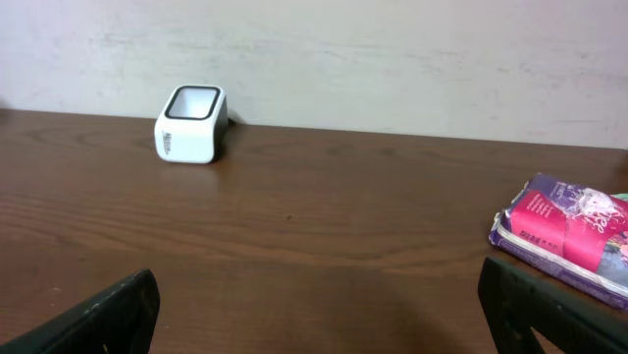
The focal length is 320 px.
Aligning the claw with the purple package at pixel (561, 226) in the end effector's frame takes 0.24m right and 0.10m down.
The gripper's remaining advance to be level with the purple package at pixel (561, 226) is 0.19m.
